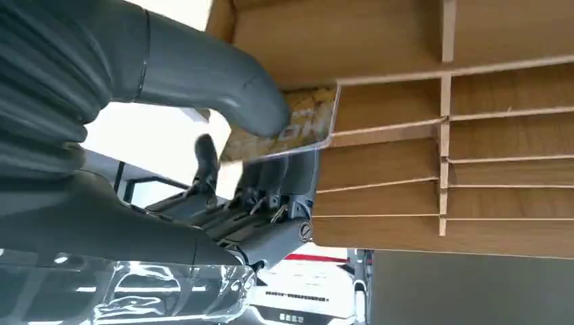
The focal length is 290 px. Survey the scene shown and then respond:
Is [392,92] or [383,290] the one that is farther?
[383,290]

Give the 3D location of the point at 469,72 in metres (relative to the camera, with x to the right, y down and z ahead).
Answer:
(0.068, -0.035, 0.109)

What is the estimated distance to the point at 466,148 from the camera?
0.473ft

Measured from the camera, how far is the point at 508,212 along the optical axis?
6.62 inches

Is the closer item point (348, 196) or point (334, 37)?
point (334, 37)

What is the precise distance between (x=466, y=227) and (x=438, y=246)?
2.2 centimetres

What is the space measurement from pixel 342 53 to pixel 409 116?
0.042 m

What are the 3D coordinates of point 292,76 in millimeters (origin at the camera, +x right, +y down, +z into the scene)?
(2, -41, 137)

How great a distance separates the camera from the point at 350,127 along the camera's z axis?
14.7 centimetres

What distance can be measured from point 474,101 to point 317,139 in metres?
0.074

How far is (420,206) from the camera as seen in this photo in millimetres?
187

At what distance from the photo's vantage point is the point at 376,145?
18.1cm

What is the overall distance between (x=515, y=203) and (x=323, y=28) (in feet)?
0.486

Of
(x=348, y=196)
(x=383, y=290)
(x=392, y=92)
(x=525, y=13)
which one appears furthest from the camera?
(x=383, y=290)

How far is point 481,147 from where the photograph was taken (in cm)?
14.2

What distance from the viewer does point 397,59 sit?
0.119 meters

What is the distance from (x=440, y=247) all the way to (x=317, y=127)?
0.146m

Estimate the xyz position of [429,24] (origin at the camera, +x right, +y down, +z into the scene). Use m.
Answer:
(0.058, -0.058, 0.118)

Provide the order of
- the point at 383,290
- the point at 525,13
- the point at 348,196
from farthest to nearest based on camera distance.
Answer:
the point at 383,290 → the point at 348,196 → the point at 525,13

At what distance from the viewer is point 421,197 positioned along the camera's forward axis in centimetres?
18.9

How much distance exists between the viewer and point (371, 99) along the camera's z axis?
0.482 feet

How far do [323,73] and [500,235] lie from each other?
0.526 ft
